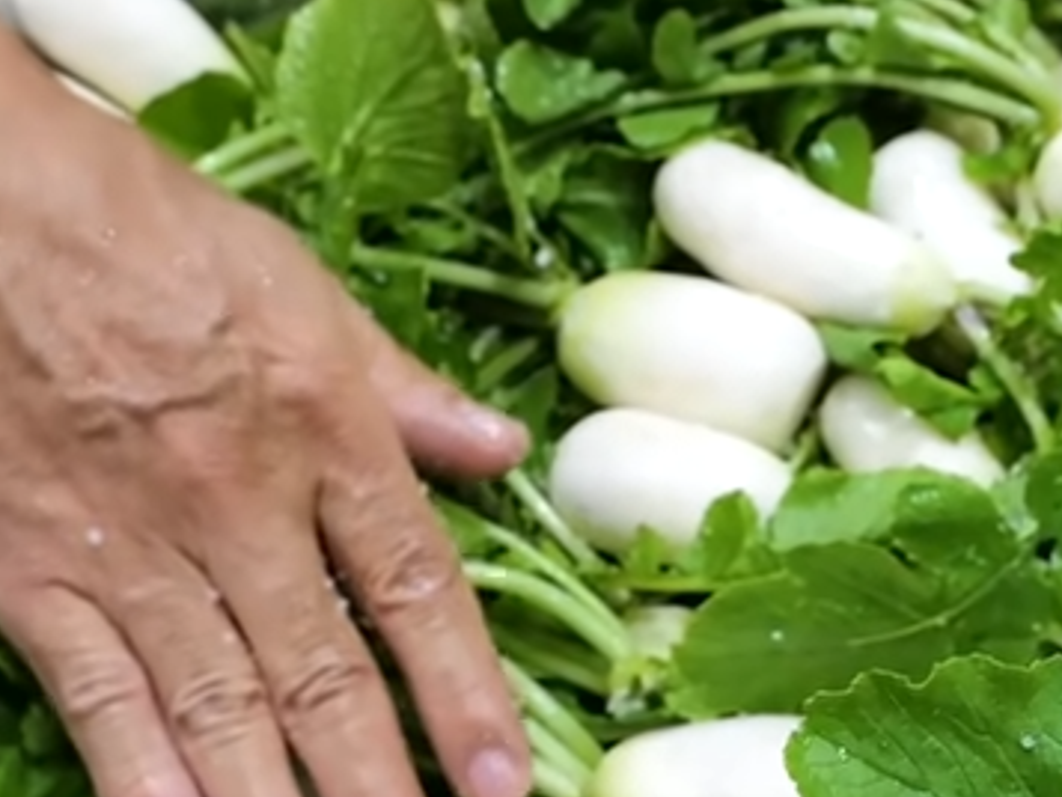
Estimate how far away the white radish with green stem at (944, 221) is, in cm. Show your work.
Opposite edges: (876, 153), (1030, 288)
Physical size ≈ 4.5 cm
Apparent size = sqrt((1030 - 876)^2 + (288 - 153)^2) = 205 px
Focal length ≈ 2210 px
Distance from the camera = focal length * physical size / apparent size = 2210 * 4.5 / 205 = 48.5 cm
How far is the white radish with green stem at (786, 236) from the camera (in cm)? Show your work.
Opposite edges: (658, 168), (938, 322)
Physical size ≈ 6.7 cm
Apparent size = sqrt((938 - 658)^2 + (322 - 168)^2) = 320 px
Distance from the camera = focal length * physical size / apparent size = 2210 * 6.7 / 320 = 46.3 cm
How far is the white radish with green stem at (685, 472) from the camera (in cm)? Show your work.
Opposite edges: (554, 452), (775, 510)
Physical size ≈ 4.6 cm
Apparent size = sqrt((775 - 554)^2 + (510 - 452)^2) = 228 px
Distance from the camera = focal length * physical size / apparent size = 2210 * 4.6 / 228 = 44.6 cm
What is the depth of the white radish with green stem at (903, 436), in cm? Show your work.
Opposite edges: (825, 393), (990, 487)
Physical size ≈ 3.9 cm
Apparent size = sqrt((990 - 825)^2 + (487 - 393)^2) = 190 px
Distance from the camera = focal length * physical size / apparent size = 2210 * 3.9 / 190 = 45.4 cm
